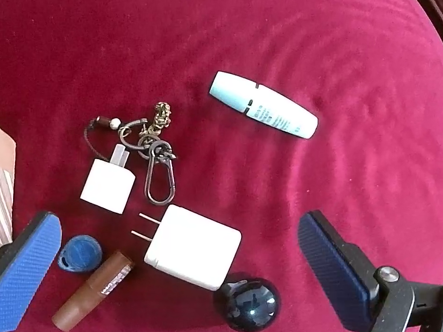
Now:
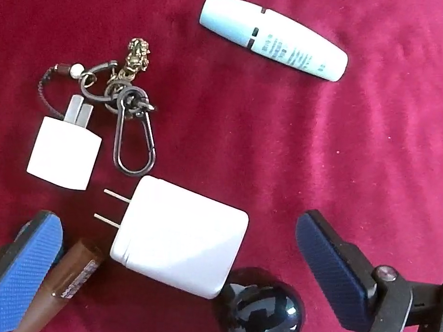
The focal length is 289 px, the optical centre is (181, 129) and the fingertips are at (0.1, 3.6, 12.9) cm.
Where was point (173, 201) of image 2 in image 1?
[191, 222]
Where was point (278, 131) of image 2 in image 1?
[264, 175]
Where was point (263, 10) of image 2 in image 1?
[257, 85]
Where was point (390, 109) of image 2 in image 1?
[352, 158]
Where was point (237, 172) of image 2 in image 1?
[234, 204]
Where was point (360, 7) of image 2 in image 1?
[335, 75]
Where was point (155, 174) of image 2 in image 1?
[176, 204]
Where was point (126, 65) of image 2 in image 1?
[154, 122]
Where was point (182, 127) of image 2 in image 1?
[195, 170]
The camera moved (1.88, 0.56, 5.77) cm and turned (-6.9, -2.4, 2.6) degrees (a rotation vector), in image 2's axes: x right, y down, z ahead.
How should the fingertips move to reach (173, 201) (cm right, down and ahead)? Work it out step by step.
Same point in image 1: (191, 222)
Lens distortion: small
With the camera's turn undone = (191, 222) rotated by (6.9, 2.4, -2.6) degrees = (206, 184)
Shift in x = 206 − 173 = 33 px
Pixels from centre = 206 − 181 = 25 px
Depth = (focal length × move right − pixels from centre × move ahead) / shift = (289 × 1.88 − 25 × 5.77) / 33 = (543.32 − 144.25) / 33 = 399.07 / 33 = 12.1 cm
Right of the camera = (x − centre x) × depth / focal length = (173 − 181) × 12.1 / 289 = -0.3 cm
Down from the camera = (y − centre y) × depth / focal length = (201 − 129) × 12.1 / 289 = 3.0 cm
Offset = (right, down, depth) − fingertips = (-0.3, 3.0, 12.1) − (0.1, 3.6, 12.9) = (-0.4, -0.6, -0.8) cm
Between the fingers? yes
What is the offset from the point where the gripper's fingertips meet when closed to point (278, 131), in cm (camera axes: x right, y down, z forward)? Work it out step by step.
Same point in image 1: (264, 175)
Lens distortion: small
With the camera's turn undone = (264, 175) rotated by (6.9, 2.4, -2.6) degrees = (278, 136)
Shift in y = 136 − 131 = 5 px, too small to triangulate
Depth ≈ 15.4 cm
Right of the camera ≈ 5.4 cm
Down from the camera ≈ 0.1 cm
Offset = (right, down, depth) − fingertips = (5.4, 0.1, 15.4) − (0.1, 3.6, 12.9) = (5.3, -3.5, 2.5) cm
Between the fingers? no
